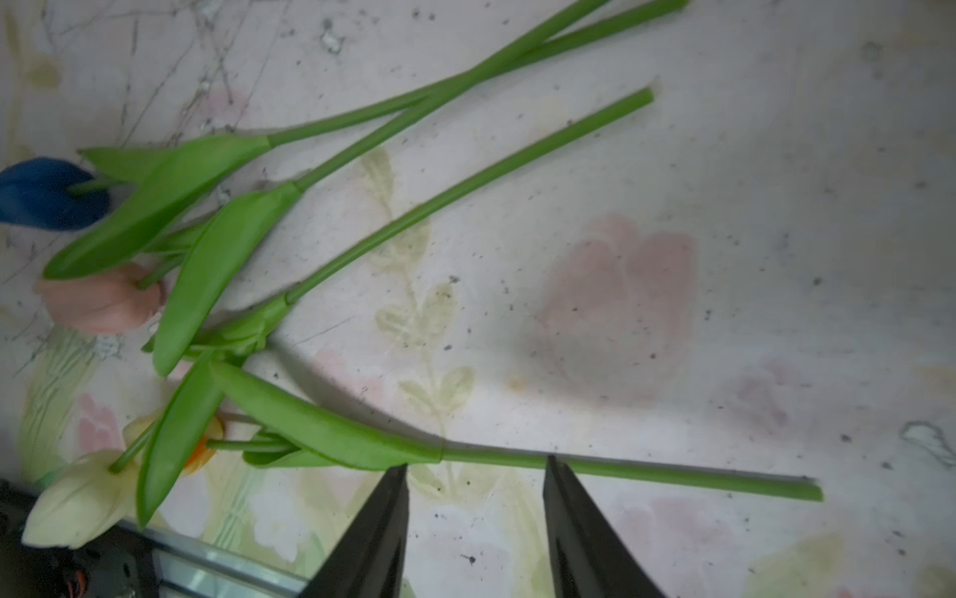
what depth is the stem at (642, 98) at Answer: roughly 11.1 cm
Which way in the onboard image, up or down, gets the tool pointing at the stem at (642, 98)? Answer: up
You're trying to reach the stem at (642, 98). Move left or right? Answer: right
